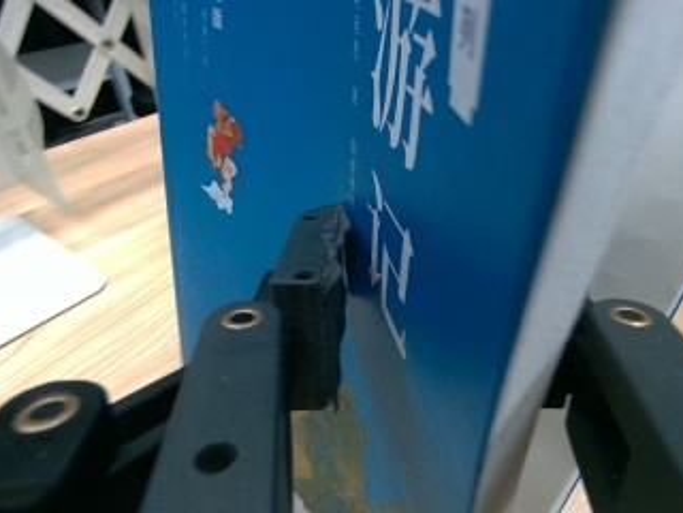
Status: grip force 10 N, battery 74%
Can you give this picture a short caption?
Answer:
Robot gripper holding a blue book
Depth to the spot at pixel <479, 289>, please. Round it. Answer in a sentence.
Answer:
From the lens, the spot at pixel <479, 289> is about 7 cm away.
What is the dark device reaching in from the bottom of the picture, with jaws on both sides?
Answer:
gripper
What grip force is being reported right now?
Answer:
The reported grip force is 10 N.
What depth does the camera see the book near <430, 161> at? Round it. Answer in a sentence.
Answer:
The distance from the camera to the book near <430, 161> comes out to 7 cm.
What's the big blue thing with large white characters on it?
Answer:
a blue book
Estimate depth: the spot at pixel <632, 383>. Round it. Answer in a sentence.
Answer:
From where the picture was taken, the spot at pixel <632, 383> is about 6 cm away.
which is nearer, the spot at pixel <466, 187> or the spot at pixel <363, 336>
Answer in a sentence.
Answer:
Comparing the spot at pixel <466, 187> and the spot at pixel <363, 336>, the smaller distance from the camera belongs to the spot at pixel <466, 187>.
